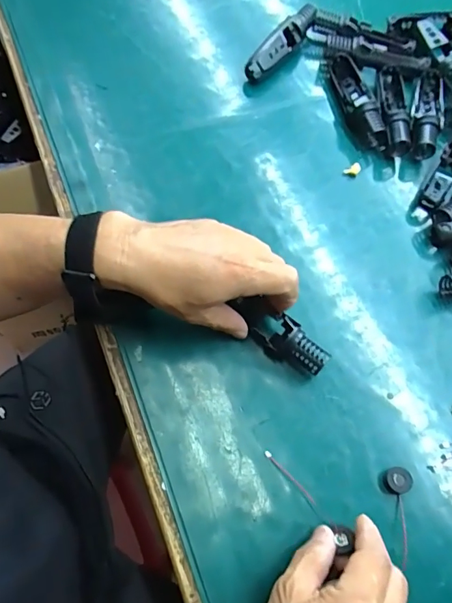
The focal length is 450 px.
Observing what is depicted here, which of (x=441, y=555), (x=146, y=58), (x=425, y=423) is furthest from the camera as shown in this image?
(x=146, y=58)

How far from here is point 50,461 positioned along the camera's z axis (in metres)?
0.48

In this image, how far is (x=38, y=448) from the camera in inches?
19.24

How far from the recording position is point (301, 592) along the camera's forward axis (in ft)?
0.90

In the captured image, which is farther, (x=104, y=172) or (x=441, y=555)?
(x=104, y=172)

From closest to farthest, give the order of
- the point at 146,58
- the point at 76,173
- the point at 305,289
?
the point at 305,289
the point at 76,173
the point at 146,58

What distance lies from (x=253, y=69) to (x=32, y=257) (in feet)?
1.17

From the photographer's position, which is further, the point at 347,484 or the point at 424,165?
the point at 424,165

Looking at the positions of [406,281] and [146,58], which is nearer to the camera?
[406,281]

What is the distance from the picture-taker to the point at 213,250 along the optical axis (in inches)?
13.18

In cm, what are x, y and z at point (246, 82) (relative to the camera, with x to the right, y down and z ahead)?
(2.3, -25.0, 54.1)

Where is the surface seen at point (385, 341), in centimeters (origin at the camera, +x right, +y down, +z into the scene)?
(14.7, 3.8, 41.4)

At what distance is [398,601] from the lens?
0.905ft

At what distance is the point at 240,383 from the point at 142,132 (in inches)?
11.57

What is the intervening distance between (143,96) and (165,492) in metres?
0.42

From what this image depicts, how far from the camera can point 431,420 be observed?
0.38 meters

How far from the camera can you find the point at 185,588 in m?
0.32

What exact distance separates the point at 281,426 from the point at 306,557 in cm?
10.4

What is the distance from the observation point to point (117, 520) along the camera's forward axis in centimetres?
79.7

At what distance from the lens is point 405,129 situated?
500 mm

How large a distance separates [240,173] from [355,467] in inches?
11.97

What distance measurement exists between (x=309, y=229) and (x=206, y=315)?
0.17 m

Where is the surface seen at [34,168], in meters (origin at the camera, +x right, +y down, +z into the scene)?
(-0.274, -0.187, 0.654)
